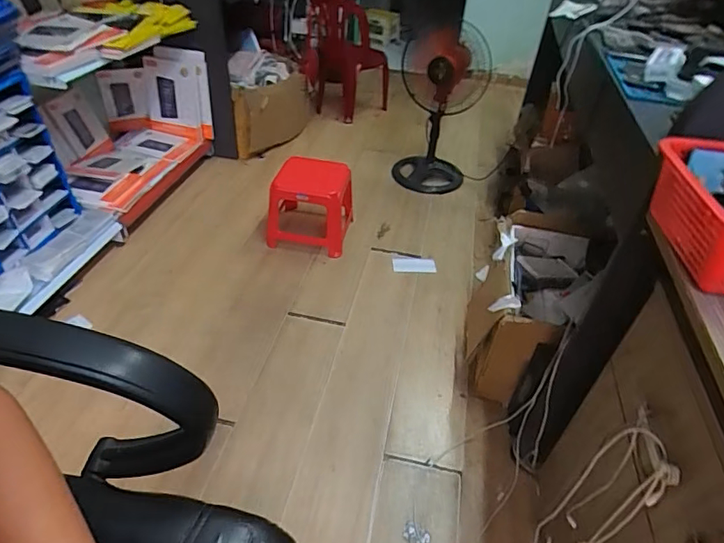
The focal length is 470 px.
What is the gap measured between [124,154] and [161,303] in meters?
0.81

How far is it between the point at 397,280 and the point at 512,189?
0.80 m

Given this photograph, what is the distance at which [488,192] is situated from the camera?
2028 mm

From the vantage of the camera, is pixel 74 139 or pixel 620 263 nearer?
pixel 620 263

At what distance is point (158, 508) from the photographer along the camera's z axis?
0.54 metres

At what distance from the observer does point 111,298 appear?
4.828 feet

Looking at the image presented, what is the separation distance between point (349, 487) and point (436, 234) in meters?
0.98

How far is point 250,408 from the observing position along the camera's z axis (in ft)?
3.97

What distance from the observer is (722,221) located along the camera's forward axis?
46.4 centimetres

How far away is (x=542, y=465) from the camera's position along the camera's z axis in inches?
41.94

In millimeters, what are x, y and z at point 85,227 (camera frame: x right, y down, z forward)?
(-889, -142, 1514)

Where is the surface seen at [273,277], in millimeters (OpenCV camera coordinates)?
(-300, 20, 1600)

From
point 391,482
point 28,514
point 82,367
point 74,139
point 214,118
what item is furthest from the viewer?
point 214,118

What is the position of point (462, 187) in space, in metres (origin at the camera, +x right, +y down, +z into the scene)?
(0.429, -0.358, 2.007)

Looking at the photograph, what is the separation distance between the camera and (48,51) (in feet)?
4.45

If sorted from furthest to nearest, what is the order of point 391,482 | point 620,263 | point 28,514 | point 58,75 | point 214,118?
1. point 214,118
2. point 58,75
3. point 391,482
4. point 620,263
5. point 28,514

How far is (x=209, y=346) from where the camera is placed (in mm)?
1375

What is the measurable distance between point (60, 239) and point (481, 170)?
158.5 cm

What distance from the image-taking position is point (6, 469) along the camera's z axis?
13.19 inches

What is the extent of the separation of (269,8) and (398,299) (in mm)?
1588

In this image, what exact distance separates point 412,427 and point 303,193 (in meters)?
0.80

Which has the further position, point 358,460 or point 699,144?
point 358,460

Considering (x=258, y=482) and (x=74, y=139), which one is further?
(x=74, y=139)
